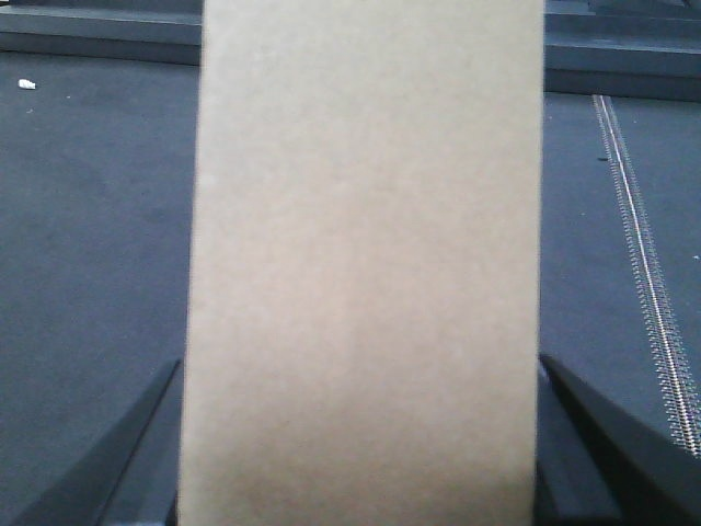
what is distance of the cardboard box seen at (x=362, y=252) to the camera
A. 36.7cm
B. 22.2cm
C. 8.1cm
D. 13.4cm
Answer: C
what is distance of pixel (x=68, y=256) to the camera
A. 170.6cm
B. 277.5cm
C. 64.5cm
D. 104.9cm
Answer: C
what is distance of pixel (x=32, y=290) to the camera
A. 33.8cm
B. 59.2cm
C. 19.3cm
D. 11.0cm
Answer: B
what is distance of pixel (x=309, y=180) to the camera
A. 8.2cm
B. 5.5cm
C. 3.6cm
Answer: A
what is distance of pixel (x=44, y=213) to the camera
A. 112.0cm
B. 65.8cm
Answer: B
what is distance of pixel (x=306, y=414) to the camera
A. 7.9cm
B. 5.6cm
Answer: A
